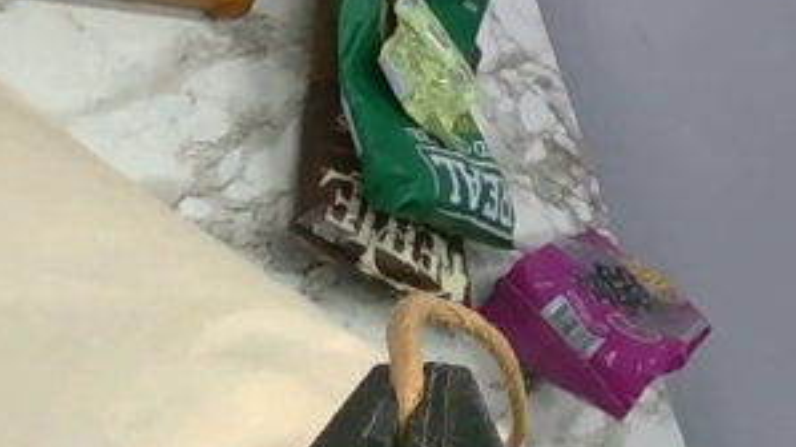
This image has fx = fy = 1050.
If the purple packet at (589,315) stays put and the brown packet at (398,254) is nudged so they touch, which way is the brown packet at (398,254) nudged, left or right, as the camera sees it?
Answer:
right
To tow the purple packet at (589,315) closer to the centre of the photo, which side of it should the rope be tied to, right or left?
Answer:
left
